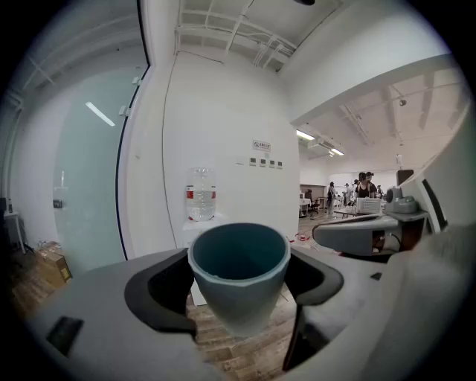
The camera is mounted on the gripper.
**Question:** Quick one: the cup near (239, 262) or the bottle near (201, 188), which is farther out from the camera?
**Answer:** The bottle

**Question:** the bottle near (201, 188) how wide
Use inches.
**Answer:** 9.2 inches

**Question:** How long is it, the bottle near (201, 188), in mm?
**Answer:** 434 millimetres

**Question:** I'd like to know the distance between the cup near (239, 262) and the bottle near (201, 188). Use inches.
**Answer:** 32.0 inches

